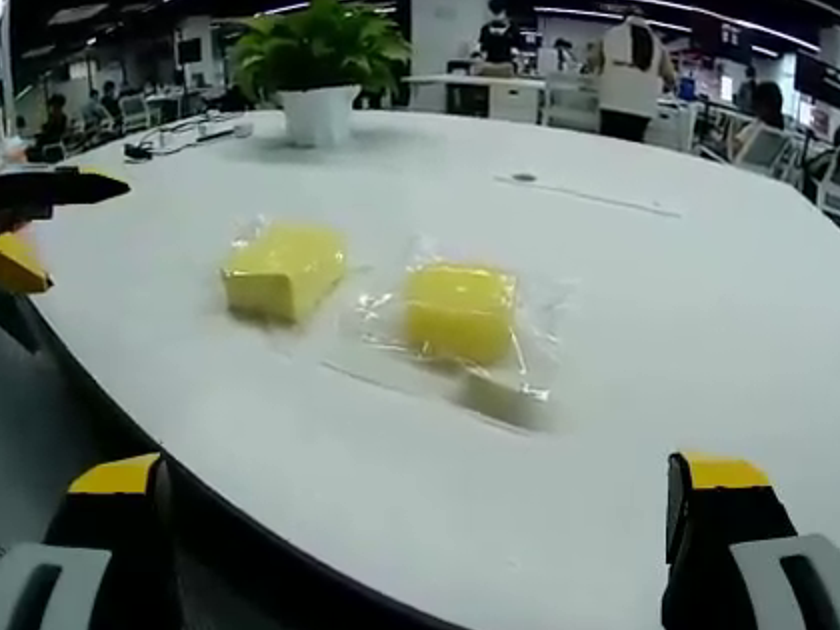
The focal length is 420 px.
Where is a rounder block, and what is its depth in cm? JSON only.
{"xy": [461, 309], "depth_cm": 26.4}
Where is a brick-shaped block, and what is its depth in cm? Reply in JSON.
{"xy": [285, 271], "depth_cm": 30.5}
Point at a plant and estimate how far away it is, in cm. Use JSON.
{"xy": [319, 65], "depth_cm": 73.3}
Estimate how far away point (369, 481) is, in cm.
19.8
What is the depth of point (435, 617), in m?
0.134
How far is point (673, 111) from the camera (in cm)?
250.0
